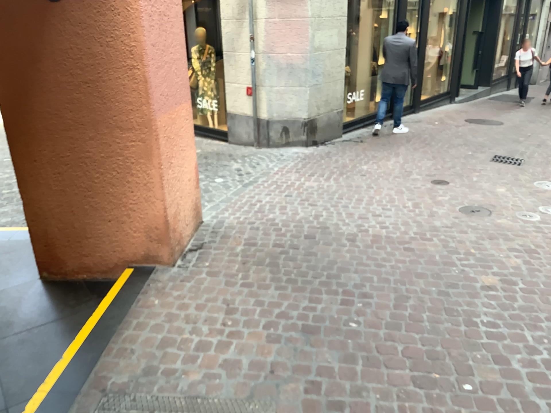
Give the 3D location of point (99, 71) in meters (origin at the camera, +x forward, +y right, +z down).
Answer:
(2.73, -1.01, -0.80)

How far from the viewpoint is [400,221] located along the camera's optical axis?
4.03 metres

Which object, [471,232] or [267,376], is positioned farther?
[471,232]

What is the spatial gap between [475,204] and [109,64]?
11.4 feet

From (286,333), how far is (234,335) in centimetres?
27

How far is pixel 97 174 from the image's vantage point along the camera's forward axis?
118 inches

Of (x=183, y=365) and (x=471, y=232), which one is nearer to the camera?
(x=183, y=365)

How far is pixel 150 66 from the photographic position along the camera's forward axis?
2752mm

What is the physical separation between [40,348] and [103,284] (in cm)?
69

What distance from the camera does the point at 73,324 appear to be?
2707 millimetres

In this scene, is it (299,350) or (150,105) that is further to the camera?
(150,105)

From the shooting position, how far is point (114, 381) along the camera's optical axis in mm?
2109

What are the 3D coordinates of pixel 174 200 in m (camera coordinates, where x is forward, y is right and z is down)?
(3.29, -0.68, -0.05)

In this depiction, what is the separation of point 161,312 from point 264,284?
677 mm

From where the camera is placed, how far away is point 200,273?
310 centimetres

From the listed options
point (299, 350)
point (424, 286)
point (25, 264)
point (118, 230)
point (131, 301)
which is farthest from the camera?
point (25, 264)

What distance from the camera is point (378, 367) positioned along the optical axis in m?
2.20

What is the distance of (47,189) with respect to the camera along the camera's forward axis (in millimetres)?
3057

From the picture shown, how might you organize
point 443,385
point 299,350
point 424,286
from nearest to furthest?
point 443,385, point 299,350, point 424,286

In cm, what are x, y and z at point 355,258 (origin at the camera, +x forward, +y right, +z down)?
(333, 60, 37)

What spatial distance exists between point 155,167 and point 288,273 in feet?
3.64

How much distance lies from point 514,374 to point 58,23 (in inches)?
118

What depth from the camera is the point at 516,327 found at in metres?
2.53
